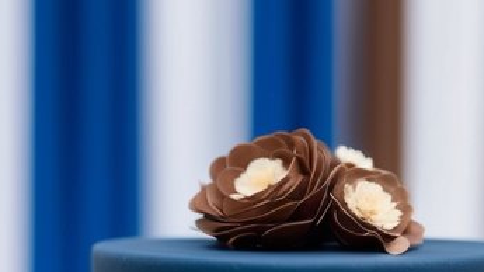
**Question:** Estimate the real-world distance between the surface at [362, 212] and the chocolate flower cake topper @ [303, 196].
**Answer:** around 2.3 cm

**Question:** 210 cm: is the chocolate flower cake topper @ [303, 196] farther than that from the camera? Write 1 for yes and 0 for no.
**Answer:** 0

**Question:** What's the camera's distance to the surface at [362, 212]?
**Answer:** around 97.8 cm

